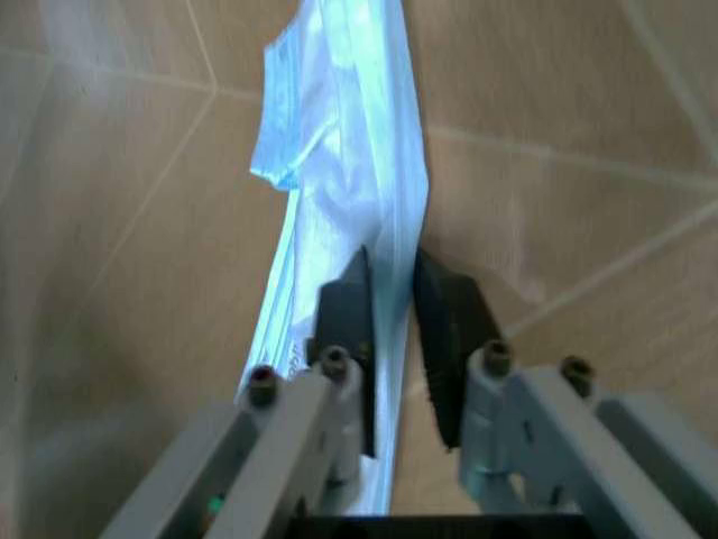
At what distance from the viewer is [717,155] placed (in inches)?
4.21
